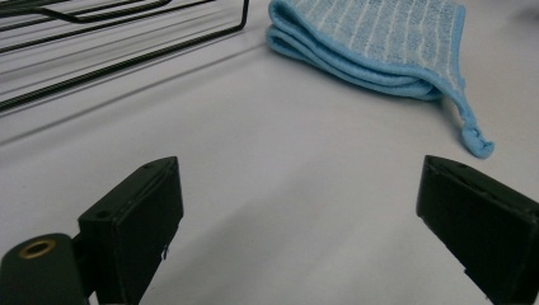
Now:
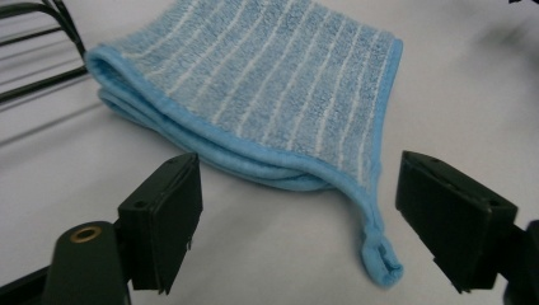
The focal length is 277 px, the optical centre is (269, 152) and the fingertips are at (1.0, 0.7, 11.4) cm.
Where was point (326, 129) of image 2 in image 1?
[423, 56]
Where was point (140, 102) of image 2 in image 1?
[302, 34]
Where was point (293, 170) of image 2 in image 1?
[408, 78]
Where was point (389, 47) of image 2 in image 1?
[455, 10]
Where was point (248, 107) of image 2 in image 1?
[367, 42]
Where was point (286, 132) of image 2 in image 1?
[400, 54]
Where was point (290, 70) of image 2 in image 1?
[387, 23]
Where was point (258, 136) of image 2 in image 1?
[380, 58]
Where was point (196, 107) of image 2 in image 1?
[337, 38]
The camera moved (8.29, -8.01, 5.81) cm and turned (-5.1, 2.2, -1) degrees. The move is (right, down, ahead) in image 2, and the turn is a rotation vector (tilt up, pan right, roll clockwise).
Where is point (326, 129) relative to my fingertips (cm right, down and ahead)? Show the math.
Same point in image 1: (423, 56)
Lens distortion: small
With the camera's turn undone = (423, 56) rotated by (5.1, -2.2, 1) degrees = (416, 32)
Shift in y = 32 - 129 = -97 px
Pixels from centre = 32 - 152 = -120 px
Depth = (focal length · move down - pixels from centre · move ahead) / shift = (277 · (-8.01) - (-120) · 5.81) / (-97) = (-2218.77 - (-697.2)) / (-97) = -1521.57 / (-97) = 15.7 cm
Right of the camera = (x - centre x) · depth / focal length = (326 - 269) · 15.7 / 277 = 3.2 cm
Down from the camera = (y - centre y) · depth / focal length = (129 - 152) · 15.7 / 277 = -1.3 cm
From the fingertips = (right, down, depth) - fingertips = (3.2, -1.3, 15.7) - (1.0, 0.7, 11.4) = (2.2, -2.0, 4.3) cm
Between the fingers? no
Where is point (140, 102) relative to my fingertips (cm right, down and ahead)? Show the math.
Same point in image 1: (302, 34)
Lens distortion: small
With the camera's turn undone = (302, 34) rotated by (5.1, -2.2, 1) degrees = (295, 5)
Shift in x = 295 - 140 = 155 px
Pixels from centre = 295 - 269 = 26 px
Depth = (focal length · move right - pixels from centre · move ahead) / shift = (277 · 8.29 - 26 · 5.81) / 155 = (2296.33 - 151.06) / 155 = 2145.27 / 155 = 13.8 cm
Right of the camera = (x - centre x) · depth / focal length = (140 - 269) · 13.8 / 277 = -6.4 cm
Down from the camera = (y - centre y) · depth / focal length = (102 - 152) · 13.8 / 277 = -2.5 cm
From the fingertips = (right, down, depth) - fingertips = (-6.4, -2.5, 13.8) - (1.0, 0.7, 11.4) = (-7.4, -3.2, 2.4) cm
Between the fingers? no
